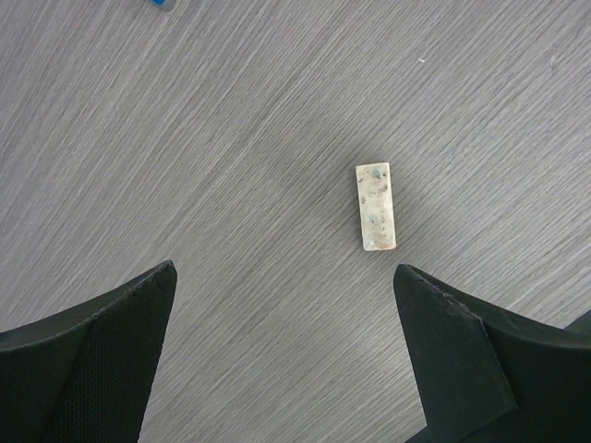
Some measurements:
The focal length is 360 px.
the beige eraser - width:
1.9 centimetres
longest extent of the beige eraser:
5.2 centimetres
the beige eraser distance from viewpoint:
22.1 centimetres
